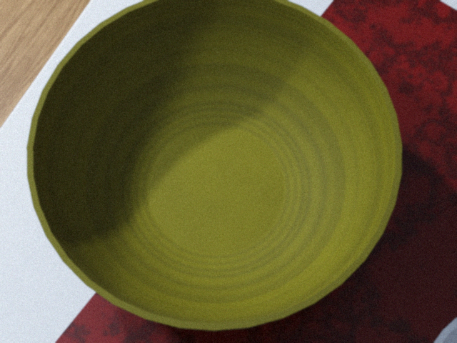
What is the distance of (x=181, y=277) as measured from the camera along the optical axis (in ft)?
1.602

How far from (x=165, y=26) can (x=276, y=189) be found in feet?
0.333

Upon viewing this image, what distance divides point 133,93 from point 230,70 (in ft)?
0.174

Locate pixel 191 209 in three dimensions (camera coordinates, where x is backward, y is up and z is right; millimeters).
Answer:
(-508, -19, -19)

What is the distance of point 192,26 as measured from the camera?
0.512 metres

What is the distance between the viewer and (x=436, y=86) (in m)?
0.539

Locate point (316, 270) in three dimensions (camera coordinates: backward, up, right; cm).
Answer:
(-47.3, -4.7, 4.2)

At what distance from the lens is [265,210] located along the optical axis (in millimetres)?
507

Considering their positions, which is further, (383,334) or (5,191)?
(5,191)

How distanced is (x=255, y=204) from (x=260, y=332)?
0.216ft

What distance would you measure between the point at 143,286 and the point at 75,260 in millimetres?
39

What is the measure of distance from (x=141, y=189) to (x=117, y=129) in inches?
1.32

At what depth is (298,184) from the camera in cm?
51.1

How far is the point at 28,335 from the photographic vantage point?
19.16 inches

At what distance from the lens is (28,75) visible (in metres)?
1.256

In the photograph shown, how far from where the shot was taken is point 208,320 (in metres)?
0.452

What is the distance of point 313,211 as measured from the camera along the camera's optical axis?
1.647ft

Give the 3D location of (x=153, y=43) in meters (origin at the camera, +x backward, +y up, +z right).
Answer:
(-0.513, 0.066, -0.039)

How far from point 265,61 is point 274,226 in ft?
0.286

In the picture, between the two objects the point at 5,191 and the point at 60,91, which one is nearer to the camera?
the point at 60,91
